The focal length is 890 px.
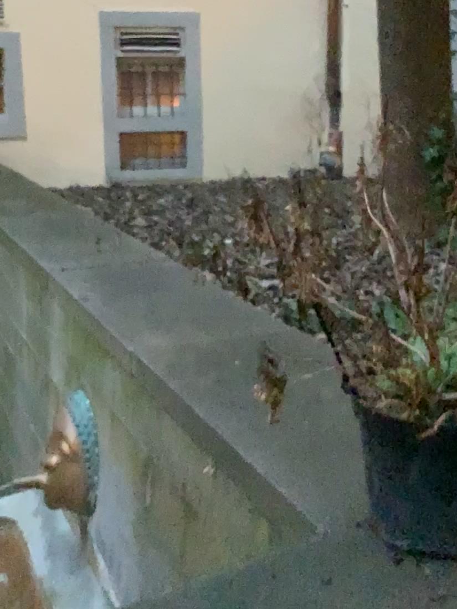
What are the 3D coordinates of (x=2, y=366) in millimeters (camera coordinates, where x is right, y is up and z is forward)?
(-1055, -290, 4197)

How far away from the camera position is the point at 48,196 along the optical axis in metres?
4.58

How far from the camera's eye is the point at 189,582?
189cm

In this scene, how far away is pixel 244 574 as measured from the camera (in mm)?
1270

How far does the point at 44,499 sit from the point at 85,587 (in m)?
0.38

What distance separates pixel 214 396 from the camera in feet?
6.50

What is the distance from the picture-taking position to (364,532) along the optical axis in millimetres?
1412

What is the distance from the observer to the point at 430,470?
50.8 inches

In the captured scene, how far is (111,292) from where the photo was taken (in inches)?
111

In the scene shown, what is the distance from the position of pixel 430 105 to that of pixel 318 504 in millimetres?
2975

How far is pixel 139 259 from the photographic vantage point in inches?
127

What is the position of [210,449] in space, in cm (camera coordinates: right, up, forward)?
(-4, -29, 183)

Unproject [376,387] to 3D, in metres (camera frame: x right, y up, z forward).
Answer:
(0.23, -0.13, 1.37)

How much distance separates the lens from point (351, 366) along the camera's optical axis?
4.50ft
